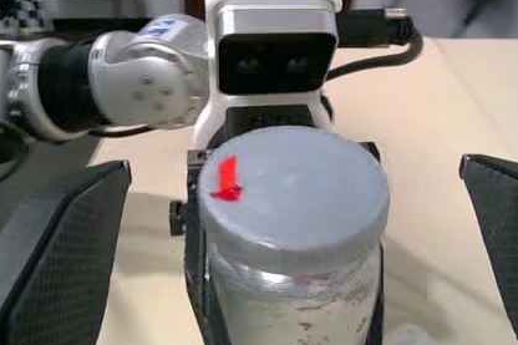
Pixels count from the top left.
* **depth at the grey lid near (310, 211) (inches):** 4
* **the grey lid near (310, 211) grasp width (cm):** 4
